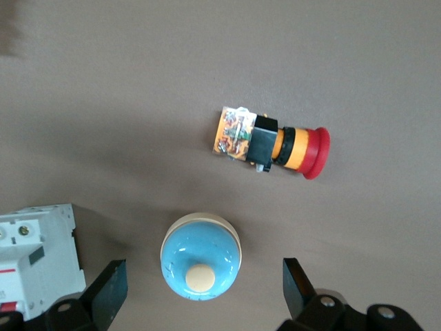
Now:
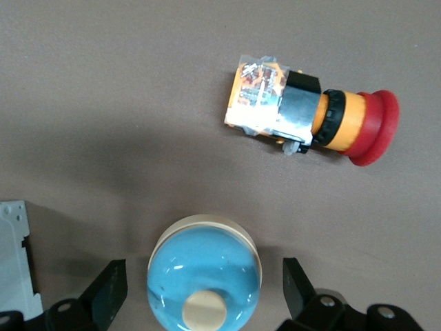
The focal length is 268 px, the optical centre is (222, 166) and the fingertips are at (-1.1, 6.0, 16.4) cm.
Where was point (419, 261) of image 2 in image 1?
[357, 245]
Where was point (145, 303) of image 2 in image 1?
[159, 274]
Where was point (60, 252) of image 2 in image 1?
[98, 240]
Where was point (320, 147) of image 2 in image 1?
[281, 165]
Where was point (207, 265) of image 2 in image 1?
[202, 248]
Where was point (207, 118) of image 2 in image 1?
[201, 144]
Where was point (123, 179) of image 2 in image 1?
[141, 188]
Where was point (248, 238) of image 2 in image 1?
[231, 229]
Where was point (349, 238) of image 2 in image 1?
[306, 228]
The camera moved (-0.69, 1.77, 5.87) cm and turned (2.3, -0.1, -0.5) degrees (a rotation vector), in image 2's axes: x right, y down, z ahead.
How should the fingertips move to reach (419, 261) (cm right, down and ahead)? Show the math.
Same point in image 1: (357, 245)
Lens distortion: small
With the camera's turn undone = (357, 245) rotated by (-2.3, 0.1, 0.5) degrees = (359, 258)
Disparity in x = 359 − 419 = -60 px
Pixels from centre = 359 − 222 = 137 px
Depth = (focal length × move right − pixels from centre × move ahead) ÷ disparity = (268 × (-0.69) − 137 × 5.87) ÷ (-60) = (-184.92 − 804.19) ÷ (-60) = -989.11 ÷ (-60) = 16.5 cm
Right of the camera ≈ 12.3 cm
Down from the camera ≈ 5.9 cm
Offset = (right, down, depth) − fingertips = (12.3, 5.9, 16.5) − (-1.1, 6.0, 16.4) = (13.4, -0.1, 0.1) cm
If I closed now, would that point be between the fingertips? no
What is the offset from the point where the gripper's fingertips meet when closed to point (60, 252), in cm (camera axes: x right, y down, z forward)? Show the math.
Same point in image 1: (98, 240)
Lens distortion: small
With the camera's turn undone = (98, 240) rotated by (-2.3, 0.1, 0.5) degrees = (96, 251)
Disparity in x = 96 − 60 = 36 px
Pixels from centre = 96 − 222 = -126 px
Depth = (focal length × move right − pixels from centre × move ahead) ÷ disparity = (268 × (-0.69) − (-126) × 5.87) ÷ 36 = (-184.92 − (-739.62)) ÷ 36 = 554.7 ÷ 36 = 15.4 cm
Right of the camera = (x − centre x) × depth ÷ focal length = (60 − 222) × 15.4 ÷ 268 = -9.3 cm
Down from the camera = (y − centre y) × depth ÷ focal length = (252 − 166) × 15.4 ÷ 268 = 4.9 cm
Offset = (right, down, depth) − fingertips = (-9.3, 4.9, 15.4) − (-1.1, 6.0, 16.4) = (-8.2, -1.1, -1.0) cm
If I closed now, would that point be between the fingertips? no
